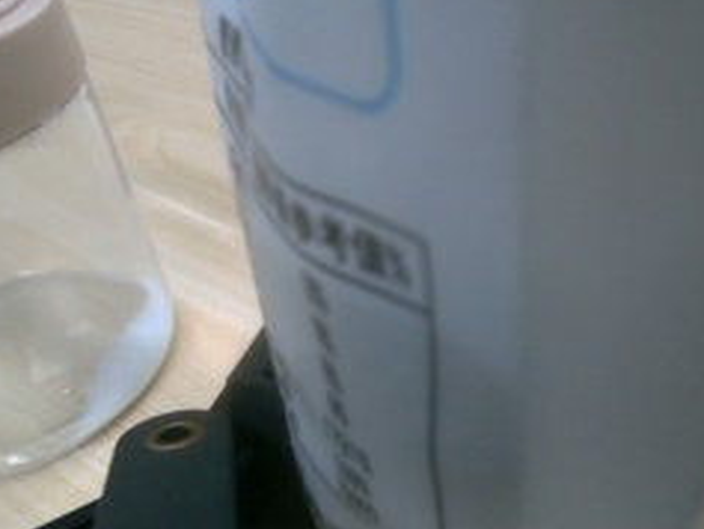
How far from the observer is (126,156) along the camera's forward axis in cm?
27.5

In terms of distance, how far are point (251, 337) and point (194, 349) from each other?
1.5 cm

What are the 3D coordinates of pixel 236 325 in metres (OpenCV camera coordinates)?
(-0.033, 0.018, 0.195)

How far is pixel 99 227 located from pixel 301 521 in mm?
97

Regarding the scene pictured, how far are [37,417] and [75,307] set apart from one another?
1.11 inches

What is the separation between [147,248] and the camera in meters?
0.177

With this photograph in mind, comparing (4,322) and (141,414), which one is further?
(141,414)

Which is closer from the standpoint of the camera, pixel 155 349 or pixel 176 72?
pixel 155 349

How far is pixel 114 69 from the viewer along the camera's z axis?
34.3 centimetres

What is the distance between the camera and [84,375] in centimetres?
15.9

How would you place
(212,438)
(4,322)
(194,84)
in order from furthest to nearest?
(194,84), (4,322), (212,438)

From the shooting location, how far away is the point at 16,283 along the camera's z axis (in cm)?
13.8

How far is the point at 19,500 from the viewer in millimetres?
159

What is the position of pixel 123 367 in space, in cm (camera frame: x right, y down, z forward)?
(-5.4, 2.5, 16.7)

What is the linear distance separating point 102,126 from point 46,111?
0.024 m

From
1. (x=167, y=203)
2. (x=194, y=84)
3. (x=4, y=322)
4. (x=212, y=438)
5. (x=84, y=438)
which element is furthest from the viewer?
(x=194, y=84)

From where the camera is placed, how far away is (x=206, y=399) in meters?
0.175

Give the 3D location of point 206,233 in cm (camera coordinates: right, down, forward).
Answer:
(-4.8, -1.1, 23.1)

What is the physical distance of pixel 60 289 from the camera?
0.145 metres

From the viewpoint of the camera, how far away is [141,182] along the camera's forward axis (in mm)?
259

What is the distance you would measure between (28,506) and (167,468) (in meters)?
0.112
